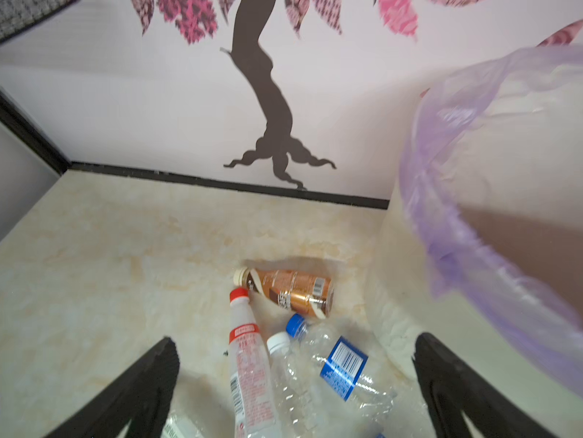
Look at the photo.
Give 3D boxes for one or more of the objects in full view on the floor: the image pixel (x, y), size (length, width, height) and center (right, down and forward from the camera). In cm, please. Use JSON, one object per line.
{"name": "clear plastic bottle", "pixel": [365, 383], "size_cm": [15.1, 6.7, 5.8], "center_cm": [6.1, 17.7, 34.2]}
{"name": "brown plastic bottle", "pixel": [304, 294], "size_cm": [15.9, 4.9, 6.5], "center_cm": [-1.7, 10.6, 39.2]}

